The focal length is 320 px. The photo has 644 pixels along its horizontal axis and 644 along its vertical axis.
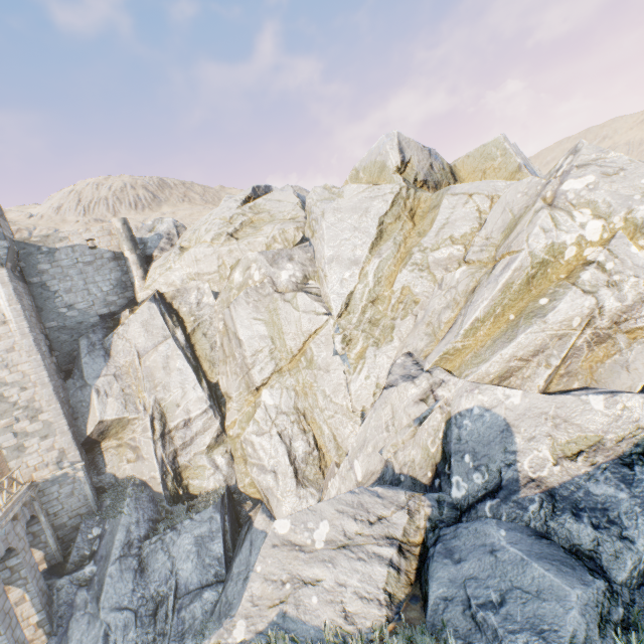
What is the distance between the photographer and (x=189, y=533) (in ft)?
53.6

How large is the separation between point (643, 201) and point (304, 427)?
13.8 metres

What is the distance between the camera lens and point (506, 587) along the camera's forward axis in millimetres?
4781

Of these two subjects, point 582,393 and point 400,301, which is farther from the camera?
point 400,301

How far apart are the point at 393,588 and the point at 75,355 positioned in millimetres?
23978

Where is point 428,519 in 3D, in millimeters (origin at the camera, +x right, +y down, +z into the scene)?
(2213, 4121, 6711)

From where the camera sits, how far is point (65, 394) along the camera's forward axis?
66.8ft

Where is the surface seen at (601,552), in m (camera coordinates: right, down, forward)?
(4.03, 3.33, 4.65)

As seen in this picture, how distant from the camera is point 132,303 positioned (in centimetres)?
2311

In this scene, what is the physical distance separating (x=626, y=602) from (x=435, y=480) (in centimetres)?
383

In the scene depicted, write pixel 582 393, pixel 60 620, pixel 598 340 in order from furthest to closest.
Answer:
pixel 60 620 > pixel 598 340 > pixel 582 393

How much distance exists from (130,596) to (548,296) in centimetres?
2137

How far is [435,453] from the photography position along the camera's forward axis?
8.27m

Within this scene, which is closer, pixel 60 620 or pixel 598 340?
pixel 598 340

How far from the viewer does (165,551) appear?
1617 cm

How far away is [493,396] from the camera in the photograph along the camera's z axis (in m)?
7.54

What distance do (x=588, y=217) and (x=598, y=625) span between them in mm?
8455

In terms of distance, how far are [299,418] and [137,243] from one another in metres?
18.0

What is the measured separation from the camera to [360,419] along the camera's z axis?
13.4 metres

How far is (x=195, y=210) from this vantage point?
2835 inches

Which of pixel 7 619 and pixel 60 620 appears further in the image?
pixel 60 620

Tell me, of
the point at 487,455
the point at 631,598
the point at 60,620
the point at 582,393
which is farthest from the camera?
the point at 60,620

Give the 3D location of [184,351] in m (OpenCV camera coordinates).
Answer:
(-8.70, 1.88, 20.41)
